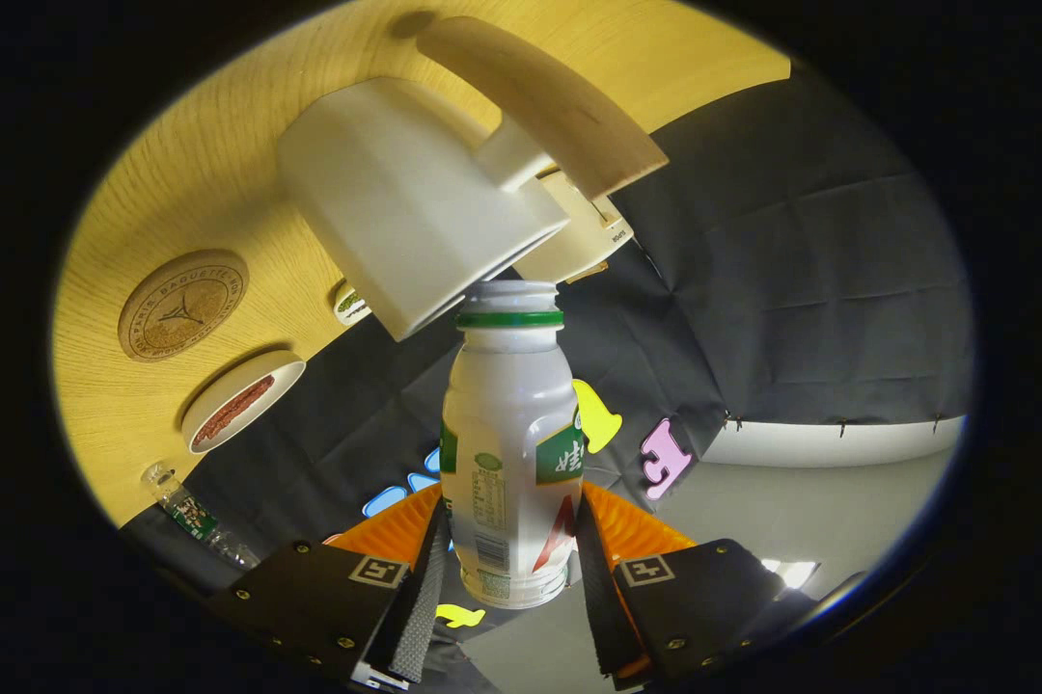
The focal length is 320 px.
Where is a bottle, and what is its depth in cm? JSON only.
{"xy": [511, 425], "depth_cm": 9.3}
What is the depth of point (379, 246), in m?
0.077
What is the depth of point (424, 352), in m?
0.735
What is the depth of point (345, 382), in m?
0.645
